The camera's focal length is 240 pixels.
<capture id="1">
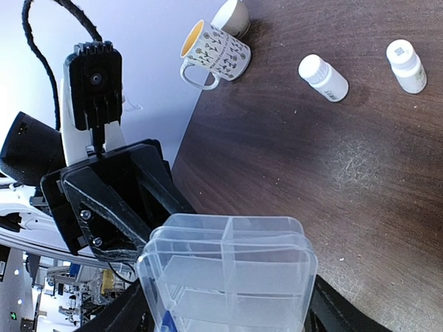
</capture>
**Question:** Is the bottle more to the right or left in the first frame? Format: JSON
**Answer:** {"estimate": "right"}

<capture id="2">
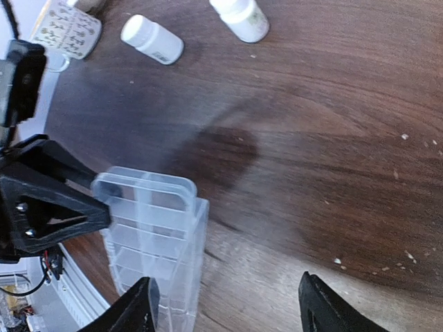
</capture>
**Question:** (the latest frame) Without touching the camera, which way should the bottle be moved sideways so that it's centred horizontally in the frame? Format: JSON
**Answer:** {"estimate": "right"}

